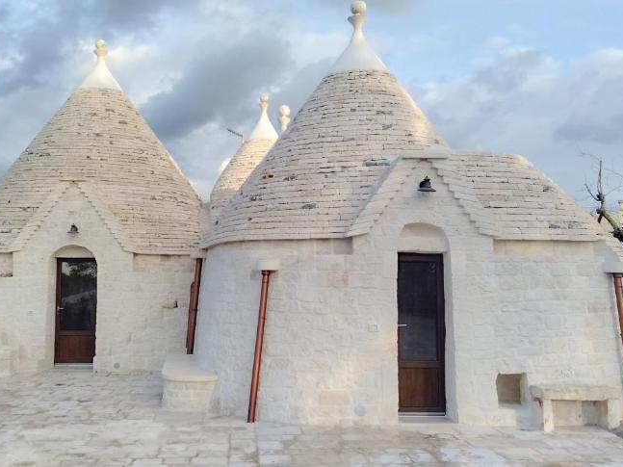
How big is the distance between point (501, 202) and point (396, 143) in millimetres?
1785

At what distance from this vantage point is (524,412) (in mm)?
8484

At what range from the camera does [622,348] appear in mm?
9029

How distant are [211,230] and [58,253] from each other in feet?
14.2

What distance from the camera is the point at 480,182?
30.3ft

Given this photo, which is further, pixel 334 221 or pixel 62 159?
pixel 62 159

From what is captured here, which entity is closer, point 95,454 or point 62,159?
point 95,454

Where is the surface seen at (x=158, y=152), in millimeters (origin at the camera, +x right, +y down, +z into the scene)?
(-3852, -2039, 14916)

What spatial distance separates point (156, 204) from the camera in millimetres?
13541

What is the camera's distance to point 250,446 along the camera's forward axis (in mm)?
7190

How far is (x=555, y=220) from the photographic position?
8.99 m

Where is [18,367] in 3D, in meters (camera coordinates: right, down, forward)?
(-5.94, 2.72, 11.78)

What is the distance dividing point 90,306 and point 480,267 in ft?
27.6

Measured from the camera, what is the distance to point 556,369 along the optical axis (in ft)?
28.4

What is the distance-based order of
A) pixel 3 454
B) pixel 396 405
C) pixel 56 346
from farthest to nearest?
pixel 56 346
pixel 396 405
pixel 3 454

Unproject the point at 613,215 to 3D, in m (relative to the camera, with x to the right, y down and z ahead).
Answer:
(13.21, -0.81, 28.07)

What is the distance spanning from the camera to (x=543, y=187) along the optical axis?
31.2ft

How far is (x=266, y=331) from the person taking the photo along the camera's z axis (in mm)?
8486

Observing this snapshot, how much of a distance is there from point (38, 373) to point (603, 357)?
10.1 m

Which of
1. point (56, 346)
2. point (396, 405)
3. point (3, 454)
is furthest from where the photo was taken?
point (56, 346)

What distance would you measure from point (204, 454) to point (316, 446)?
134cm

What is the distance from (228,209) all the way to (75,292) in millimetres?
4948
